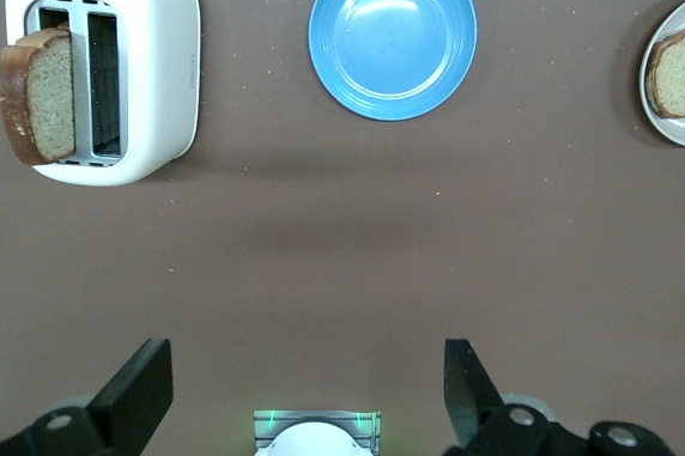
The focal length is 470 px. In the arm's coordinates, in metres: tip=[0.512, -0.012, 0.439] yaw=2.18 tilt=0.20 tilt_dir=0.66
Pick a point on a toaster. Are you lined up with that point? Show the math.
Toaster: at (128, 6)
Where the gripper would land: (326, 122)
Offset right in the picture ≈ -0.167 m
Offset up in the picture ≈ 0.135 m
Picture right, in the arm's axes = (cos(yaw), sin(yaw)) = (cos(2.18), sin(2.18)) = (-0.572, 0.820)
Picture up, in the arm's axes = (-sin(yaw), cos(yaw)) = (-0.820, -0.572)
Move = offset right * picture right + offset up * picture up = -0.167 * (-0.572, 0.820) + 0.135 * (-0.820, -0.572) = (-0.015, -0.214) m
Target = tip + move = (0.512, -0.012) + (-0.015, -0.214) = (0.497, -0.226) m
Length of the move = sqrt((-0.015)^2 + (-0.214)^2) = 0.215 m
Lined up (within 0.02 m)? 0.215 >= 0.02, so no
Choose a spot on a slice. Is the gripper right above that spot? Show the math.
Slice: at (36, 66)
Where the gripper would land: (326, 122)
Offset right in the picture ≈ -0.222 m
Offset up in the picture ≈ 0.089 m
Picture right, in the arm's axes = (cos(yaw), sin(yaw)) = (cos(2.18), sin(2.18)) = (-0.572, 0.820)
Picture up, in the arm's axes = (-sin(yaw), cos(yaw)) = (-0.820, -0.572)
Move = offset right * picture right + offset up * picture up = -0.222 * (-0.572, 0.820) + 0.089 * (-0.820, -0.572) = (0.054, -0.233) m
Target = tip + move = (0.512, -0.012) + (0.054, -0.233) = (0.566, -0.245) m
Length of the move = sqrt(0.054^2 + (-0.233)^2) = 0.239 m
Lined up (within 0.02 m)? 0.239 >= 0.02, so no
